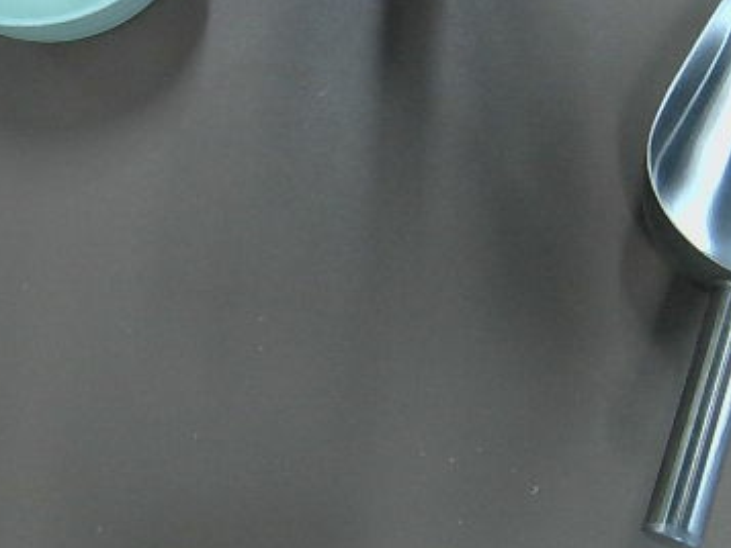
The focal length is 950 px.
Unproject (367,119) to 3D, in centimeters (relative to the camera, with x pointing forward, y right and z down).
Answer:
(40.6, 0.1, -6.6)

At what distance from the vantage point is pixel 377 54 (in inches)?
16.23

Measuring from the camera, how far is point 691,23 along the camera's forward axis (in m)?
0.416

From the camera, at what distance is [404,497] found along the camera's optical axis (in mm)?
374

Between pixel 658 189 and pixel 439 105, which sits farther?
pixel 439 105

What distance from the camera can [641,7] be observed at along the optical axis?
417 millimetres

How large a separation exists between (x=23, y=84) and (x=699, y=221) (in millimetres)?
285

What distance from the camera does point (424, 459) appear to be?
37.7cm

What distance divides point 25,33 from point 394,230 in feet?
0.558

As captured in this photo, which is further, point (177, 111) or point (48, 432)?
point (177, 111)

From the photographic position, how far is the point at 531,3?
0.417 meters

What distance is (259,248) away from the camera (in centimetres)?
39.4

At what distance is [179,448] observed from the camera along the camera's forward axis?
1.235ft

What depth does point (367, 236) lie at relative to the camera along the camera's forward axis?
1.297 feet

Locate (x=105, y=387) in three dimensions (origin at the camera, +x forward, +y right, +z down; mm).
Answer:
(381, -107, 47)

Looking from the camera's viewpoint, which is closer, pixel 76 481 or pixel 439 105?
pixel 76 481

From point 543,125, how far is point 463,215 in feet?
0.169

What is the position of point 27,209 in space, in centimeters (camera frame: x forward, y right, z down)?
(39.6, -14.5, -2.8)

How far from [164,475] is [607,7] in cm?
27.1

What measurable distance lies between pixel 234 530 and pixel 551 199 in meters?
0.186

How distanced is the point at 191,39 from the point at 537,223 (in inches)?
6.67
